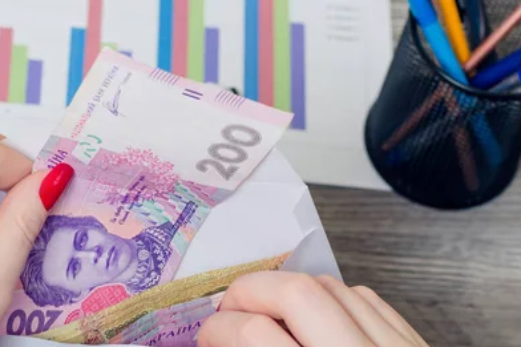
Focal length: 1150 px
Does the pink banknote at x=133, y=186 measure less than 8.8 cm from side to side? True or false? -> true
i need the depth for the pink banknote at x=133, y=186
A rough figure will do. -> about 45 cm
